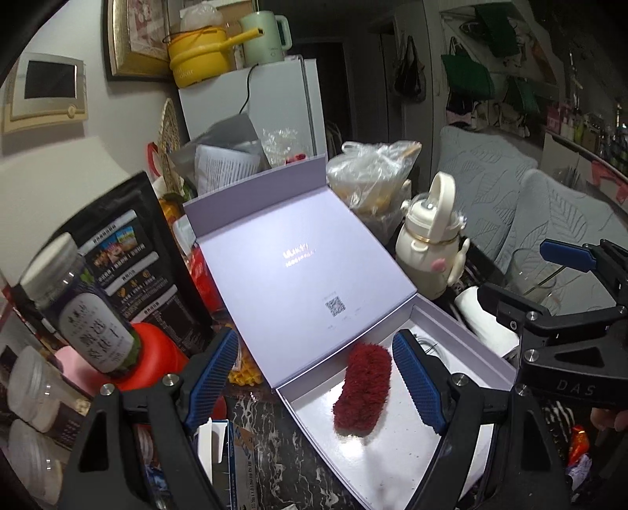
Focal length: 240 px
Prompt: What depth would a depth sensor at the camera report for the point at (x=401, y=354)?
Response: 0.102 m

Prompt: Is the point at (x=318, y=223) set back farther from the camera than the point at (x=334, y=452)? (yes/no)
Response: yes

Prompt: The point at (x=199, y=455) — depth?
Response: 0.139 m

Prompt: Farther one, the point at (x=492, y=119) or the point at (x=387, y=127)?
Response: the point at (x=387, y=127)

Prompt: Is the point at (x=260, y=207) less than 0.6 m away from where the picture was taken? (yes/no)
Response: yes

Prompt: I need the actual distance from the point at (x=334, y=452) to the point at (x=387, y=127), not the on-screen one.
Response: 3.159 m

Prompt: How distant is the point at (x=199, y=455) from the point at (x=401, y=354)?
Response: 0.185 m

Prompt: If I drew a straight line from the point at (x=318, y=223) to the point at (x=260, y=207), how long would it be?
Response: 0.088 m

